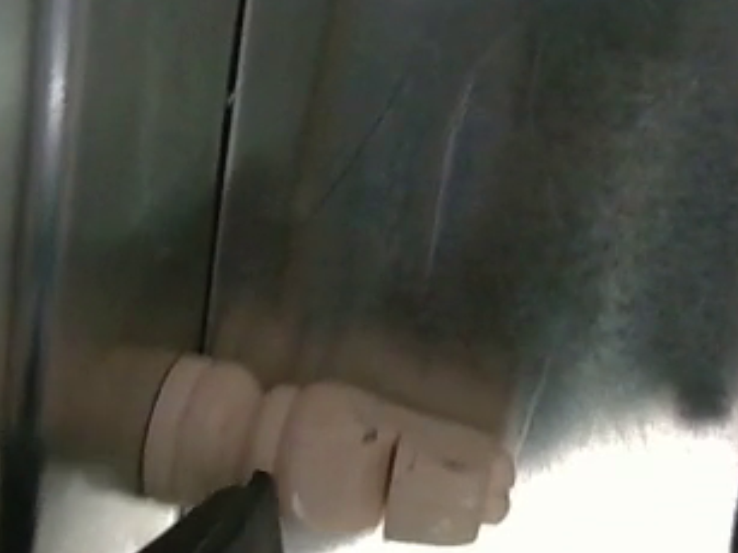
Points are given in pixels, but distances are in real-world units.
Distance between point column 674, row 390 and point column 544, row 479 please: 1.9 cm
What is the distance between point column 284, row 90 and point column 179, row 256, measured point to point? 2.2 cm
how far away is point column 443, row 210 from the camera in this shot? 10.9 cm
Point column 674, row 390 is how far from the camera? 10.8 cm
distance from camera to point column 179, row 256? 10.6 cm
